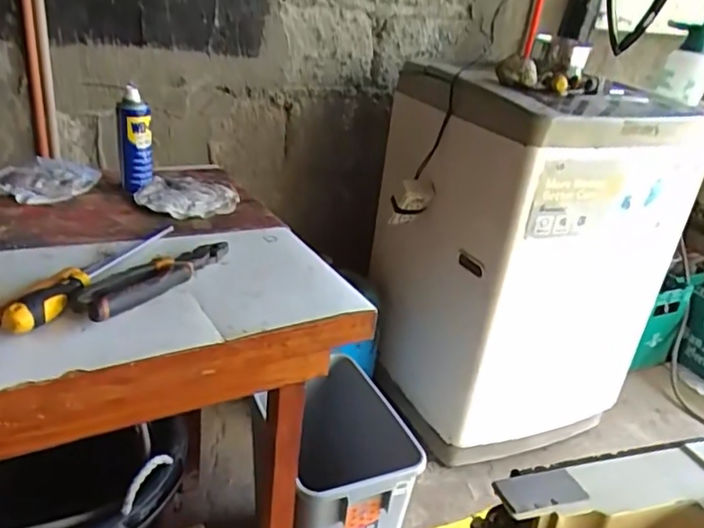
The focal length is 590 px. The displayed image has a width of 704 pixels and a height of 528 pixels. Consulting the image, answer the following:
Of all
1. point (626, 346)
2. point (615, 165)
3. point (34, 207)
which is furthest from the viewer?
point (626, 346)

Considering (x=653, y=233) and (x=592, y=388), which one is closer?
(x=653, y=233)

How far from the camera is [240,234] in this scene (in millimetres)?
844

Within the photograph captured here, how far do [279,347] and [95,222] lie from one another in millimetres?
367

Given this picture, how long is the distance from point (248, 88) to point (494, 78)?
2.058 feet

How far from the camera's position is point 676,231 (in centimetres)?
139.0

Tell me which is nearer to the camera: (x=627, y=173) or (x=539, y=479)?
(x=539, y=479)

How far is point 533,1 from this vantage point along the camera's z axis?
1658 millimetres

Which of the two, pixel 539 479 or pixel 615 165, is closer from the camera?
pixel 539 479

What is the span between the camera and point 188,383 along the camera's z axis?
601 mm

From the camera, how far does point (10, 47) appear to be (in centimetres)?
117.8

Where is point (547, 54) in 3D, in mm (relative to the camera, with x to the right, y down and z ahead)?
(456, -489, 1394)

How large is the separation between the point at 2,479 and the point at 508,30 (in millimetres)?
1653

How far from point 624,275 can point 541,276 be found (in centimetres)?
24.1

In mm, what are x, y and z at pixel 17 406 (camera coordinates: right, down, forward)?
(-300, 128, 518)

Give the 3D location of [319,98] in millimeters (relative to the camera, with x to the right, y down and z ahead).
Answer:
(-84, -429, 1524)

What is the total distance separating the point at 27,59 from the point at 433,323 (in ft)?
3.503

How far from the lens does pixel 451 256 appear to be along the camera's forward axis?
4.370 ft

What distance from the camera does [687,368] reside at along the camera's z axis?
2.023 metres

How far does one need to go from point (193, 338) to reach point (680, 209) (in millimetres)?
1186

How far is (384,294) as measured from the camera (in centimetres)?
156.1

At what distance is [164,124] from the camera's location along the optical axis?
1.375 metres

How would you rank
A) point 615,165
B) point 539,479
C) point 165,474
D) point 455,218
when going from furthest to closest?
1. point 455,218
2. point 615,165
3. point 165,474
4. point 539,479
